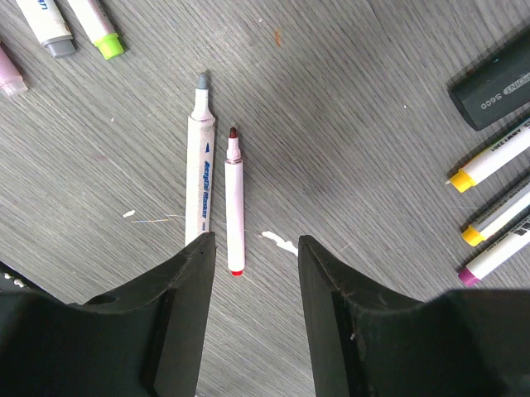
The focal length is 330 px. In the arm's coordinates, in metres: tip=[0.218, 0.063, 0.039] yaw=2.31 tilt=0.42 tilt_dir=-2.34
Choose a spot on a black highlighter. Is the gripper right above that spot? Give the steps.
Black highlighter: at (495, 88)
Spot straight below the gripper: (258, 208)
Offset right in the image ≈ 0.098 m
Offset up in the image ≈ 0.065 m
Image right, in the arm's axes = (cos(yaw), sin(yaw)) = (cos(2.31), sin(2.31)) = (-0.674, 0.739)
Image up, in the arm's axes = (-sin(yaw), cos(yaw)) = (-0.739, -0.674)
Move = offset right × image right + offset up × image up = 0.098 × (-0.674, 0.739) + 0.065 × (-0.739, -0.674) = (-0.114, 0.029) m
New position = tip + move = (0.218, 0.063) + (-0.114, 0.029) = (0.104, 0.092) m
Length of the move = √((-0.114)² + 0.029²) = 0.118 m
Lined up (within 0.02 m)? 0.118 ≥ 0.02, so no
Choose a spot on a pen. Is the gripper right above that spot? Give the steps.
Pen: at (234, 163)
Spot straight below the gripper: (258, 208)
Offset right in the image ≈ -0.011 m
Offset up in the image ≈ 0.028 m
Image right, in the arm's axes = (cos(yaw), sin(yaw)) = (cos(2.31), sin(2.31)) = (-0.674, 0.739)
Image up, in the arm's axes = (-sin(yaw), cos(yaw)) = (-0.739, -0.674)
Move = offset right × image right + offset up × image up = -0.011 × (-0.674, 0.739) + 0.028 × (-0.739, -0.674) = (-0.013, -0.027) m
New position = tip + move = (0.218, 0.063) + (-0.013, -0.027) = (0.205, 0.036) m
Length of the move = √((-0.013)² + (-0.027)²) = 0.030 m
Lined up (within 0.02 m)? 0.030 ≥ 0.02, so no
